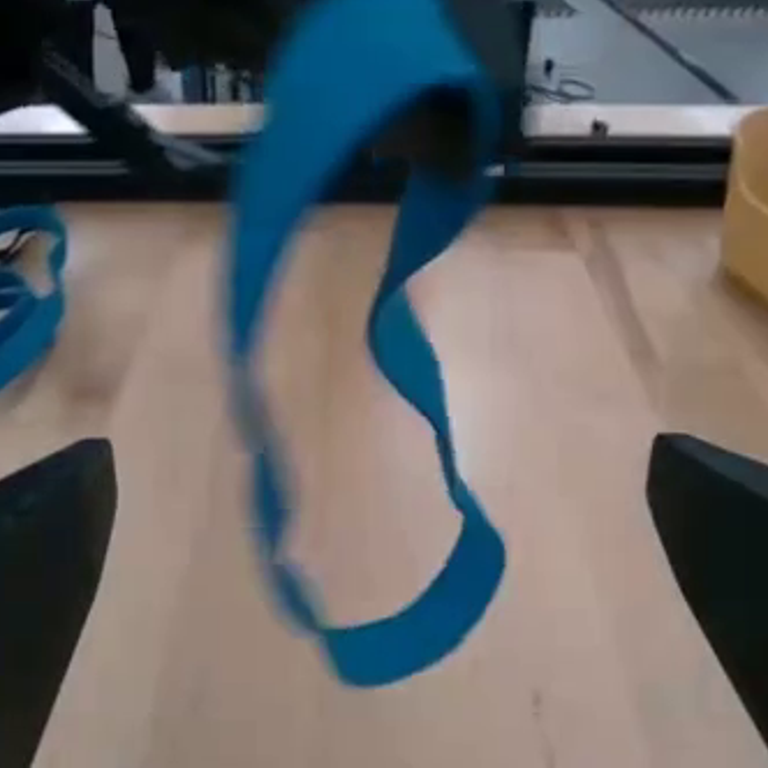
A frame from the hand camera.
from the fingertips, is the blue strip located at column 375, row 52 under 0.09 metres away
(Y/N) Y.
